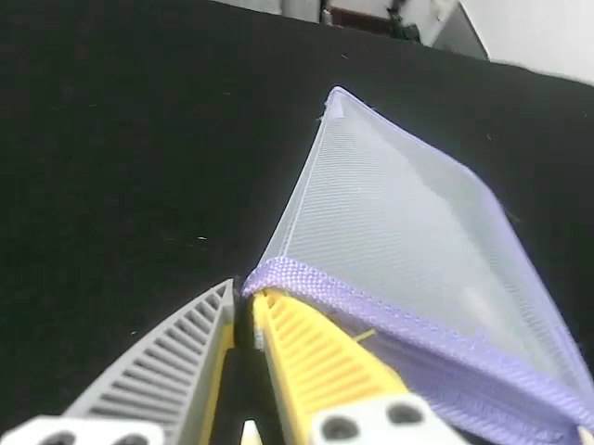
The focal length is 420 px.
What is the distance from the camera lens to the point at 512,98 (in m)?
0.368

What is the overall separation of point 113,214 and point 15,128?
0.080 metres

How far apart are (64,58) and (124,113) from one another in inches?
2.39

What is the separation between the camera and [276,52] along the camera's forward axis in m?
0.330

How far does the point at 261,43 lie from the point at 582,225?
274mm

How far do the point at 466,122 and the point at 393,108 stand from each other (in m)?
0.062

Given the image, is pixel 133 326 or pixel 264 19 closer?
pixel 133 326

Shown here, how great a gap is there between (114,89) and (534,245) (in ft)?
0.964

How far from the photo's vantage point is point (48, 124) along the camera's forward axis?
0.246 meters

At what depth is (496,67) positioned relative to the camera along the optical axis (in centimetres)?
38.9

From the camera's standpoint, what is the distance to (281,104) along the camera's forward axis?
0.299 metres

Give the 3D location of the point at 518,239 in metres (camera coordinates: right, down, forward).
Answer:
(0.154, 0.015, 0.282)

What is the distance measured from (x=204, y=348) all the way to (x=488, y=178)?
0.901 feet

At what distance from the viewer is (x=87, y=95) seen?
0.264m

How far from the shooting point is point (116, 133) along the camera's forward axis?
0.832 feet

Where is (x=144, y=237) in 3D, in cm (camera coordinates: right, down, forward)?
(-7.5, 1.1, 22.1)

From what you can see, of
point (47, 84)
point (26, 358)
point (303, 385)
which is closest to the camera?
point (303, 385)

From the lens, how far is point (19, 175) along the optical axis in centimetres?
22.4

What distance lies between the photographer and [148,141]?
0.839ft

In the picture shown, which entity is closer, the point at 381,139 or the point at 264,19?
the point at 381,139

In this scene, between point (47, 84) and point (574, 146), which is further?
point (574, 146)

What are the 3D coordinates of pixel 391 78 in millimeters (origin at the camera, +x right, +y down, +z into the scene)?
(85, -113, 345)

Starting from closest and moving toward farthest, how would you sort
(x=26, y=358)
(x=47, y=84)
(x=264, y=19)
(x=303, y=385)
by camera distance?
(x=303, y=385), (x=26, y=358), (x=47, y=84), (x=264, y=19)
